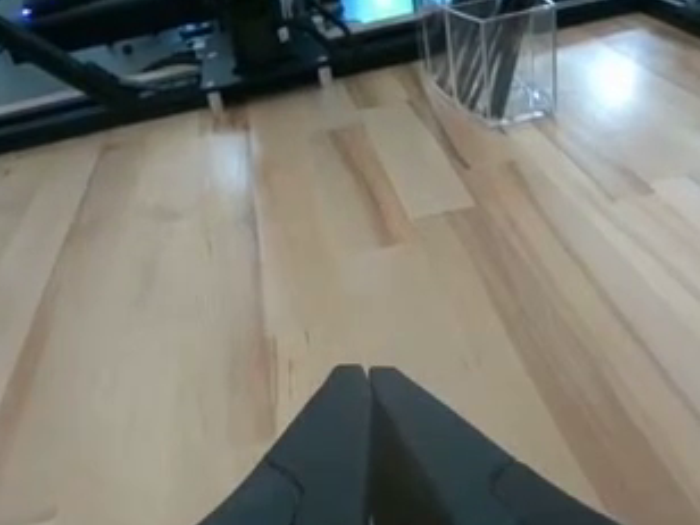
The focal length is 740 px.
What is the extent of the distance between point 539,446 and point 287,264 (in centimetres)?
19.4

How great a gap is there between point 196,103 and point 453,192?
0.332 meters

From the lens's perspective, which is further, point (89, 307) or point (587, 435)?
point (89, 307)

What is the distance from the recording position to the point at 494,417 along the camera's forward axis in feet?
1.004

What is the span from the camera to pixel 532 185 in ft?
1.543

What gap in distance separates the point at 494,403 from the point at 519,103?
1.018 feet

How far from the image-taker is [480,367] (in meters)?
0.333

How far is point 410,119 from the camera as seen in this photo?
597 millimetres

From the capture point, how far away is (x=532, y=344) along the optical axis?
342mm

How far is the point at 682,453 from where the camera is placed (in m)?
0.277

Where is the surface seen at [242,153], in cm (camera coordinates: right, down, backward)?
(-8.9, -8.8, -59.6)

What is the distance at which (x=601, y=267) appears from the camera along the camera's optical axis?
1.260ft

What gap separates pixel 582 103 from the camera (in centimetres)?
56.4

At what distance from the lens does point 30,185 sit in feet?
2.027

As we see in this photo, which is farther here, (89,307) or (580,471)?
(89,307)

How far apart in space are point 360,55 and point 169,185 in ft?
0.820

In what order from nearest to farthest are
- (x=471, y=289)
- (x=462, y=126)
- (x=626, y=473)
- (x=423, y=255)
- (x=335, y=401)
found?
(x=335, y=401)
(x=626, y=473)
(x=471, y=289)
(x=423, y=255)
(x=462, y=126)

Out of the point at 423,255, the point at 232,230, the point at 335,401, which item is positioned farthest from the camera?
the point at 232,230

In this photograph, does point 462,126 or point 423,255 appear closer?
point 423,255

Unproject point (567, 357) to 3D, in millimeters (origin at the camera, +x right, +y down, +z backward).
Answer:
(95, 42, -331)

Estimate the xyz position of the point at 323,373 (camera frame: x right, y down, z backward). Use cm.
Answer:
(-1.3, 5.2, -34.5)

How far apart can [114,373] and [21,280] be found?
0.146 metres

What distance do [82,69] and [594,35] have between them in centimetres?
47.4
